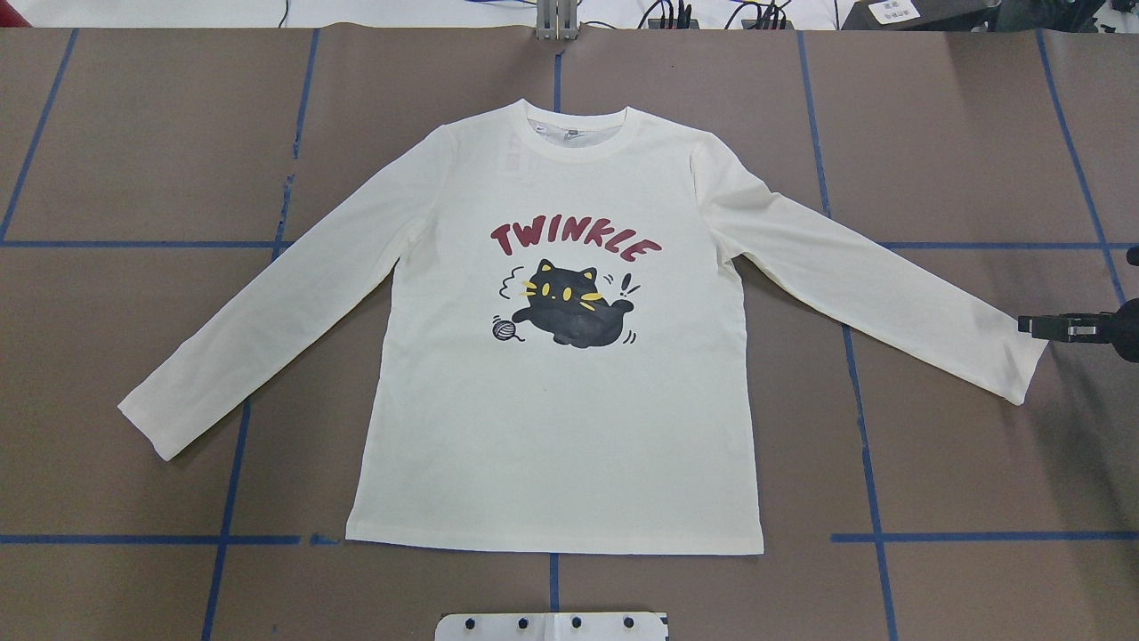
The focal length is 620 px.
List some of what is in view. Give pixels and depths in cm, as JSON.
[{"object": "aluminium frame post", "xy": [556, 20], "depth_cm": 98.9}]
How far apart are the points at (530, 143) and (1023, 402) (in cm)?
77.2
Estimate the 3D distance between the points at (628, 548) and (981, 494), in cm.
45.4
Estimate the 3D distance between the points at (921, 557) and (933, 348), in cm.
27.6
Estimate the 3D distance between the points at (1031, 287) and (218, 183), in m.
1.20
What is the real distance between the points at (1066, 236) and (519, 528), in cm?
89.1
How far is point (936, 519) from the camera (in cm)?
77.4
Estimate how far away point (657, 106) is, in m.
0.99
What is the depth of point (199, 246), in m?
0.89
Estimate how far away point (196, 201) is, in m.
0.92
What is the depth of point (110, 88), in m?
0.98
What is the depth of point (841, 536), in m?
0.76
